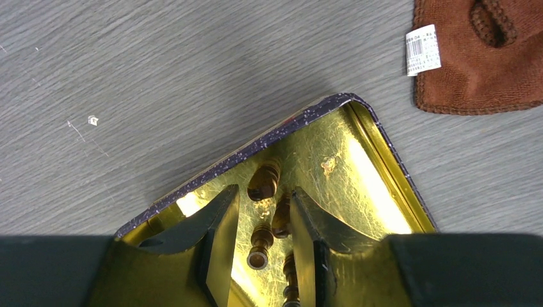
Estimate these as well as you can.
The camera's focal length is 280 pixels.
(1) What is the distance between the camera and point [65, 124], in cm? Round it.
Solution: 20cm.
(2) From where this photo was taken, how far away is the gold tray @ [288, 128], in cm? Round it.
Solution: 13cm.
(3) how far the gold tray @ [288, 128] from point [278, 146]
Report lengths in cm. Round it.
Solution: 5cm.
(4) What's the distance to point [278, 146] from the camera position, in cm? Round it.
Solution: 19cm.
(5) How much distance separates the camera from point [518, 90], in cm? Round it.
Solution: 15cm.
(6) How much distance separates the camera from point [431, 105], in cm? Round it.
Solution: 17cm.
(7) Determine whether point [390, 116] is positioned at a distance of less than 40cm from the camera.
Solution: Yes.
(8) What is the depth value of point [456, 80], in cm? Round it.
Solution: 16cm.
